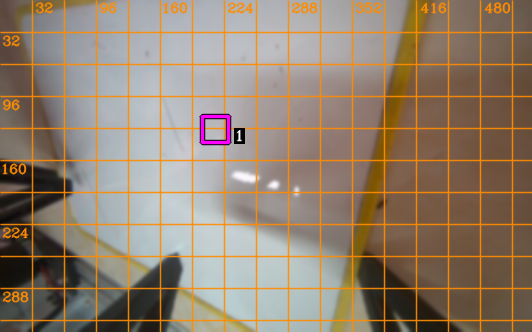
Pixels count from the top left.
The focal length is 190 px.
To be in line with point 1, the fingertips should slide 3.1 centimeters to the left.
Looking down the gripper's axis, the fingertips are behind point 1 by 4.5 centimeters.
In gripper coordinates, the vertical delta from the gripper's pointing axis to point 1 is 5.4 centimeters up.
